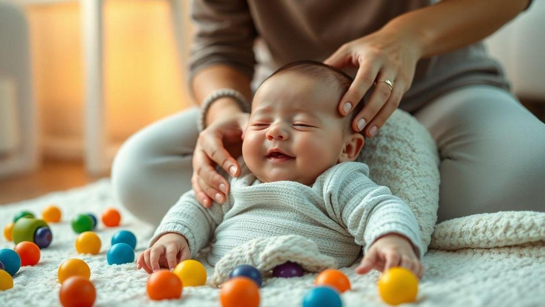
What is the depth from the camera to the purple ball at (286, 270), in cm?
129.8
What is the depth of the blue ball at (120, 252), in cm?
138.6
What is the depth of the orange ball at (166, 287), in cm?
124.3
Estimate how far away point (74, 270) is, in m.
1.313
